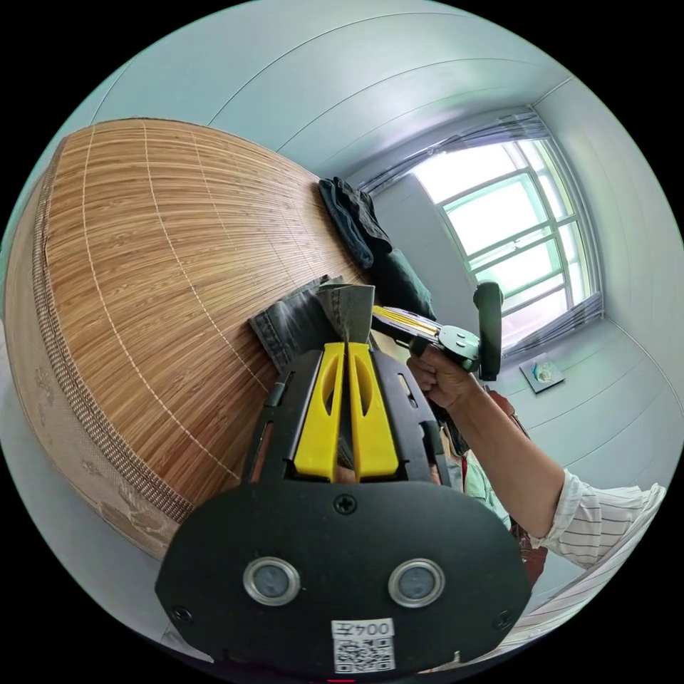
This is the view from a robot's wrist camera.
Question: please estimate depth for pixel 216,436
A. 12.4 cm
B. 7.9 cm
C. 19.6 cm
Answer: A

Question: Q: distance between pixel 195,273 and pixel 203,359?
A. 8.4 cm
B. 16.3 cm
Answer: A

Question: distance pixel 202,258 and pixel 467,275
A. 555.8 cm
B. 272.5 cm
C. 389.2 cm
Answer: B

